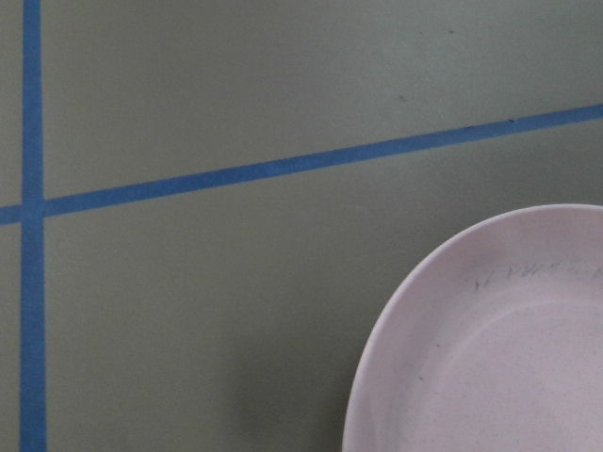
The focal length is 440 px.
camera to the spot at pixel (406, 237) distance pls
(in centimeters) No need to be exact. 22 centimeters
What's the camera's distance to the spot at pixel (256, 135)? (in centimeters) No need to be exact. 24 centimeters
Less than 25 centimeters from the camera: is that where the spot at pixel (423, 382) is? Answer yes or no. yes
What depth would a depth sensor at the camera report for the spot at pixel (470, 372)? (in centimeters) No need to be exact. 19 centimeters
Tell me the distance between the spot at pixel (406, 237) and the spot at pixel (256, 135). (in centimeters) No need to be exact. 10 centimeters
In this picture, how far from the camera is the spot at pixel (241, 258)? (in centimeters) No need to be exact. 21 centimeters
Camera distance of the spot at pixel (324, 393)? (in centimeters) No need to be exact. 19 centimeters
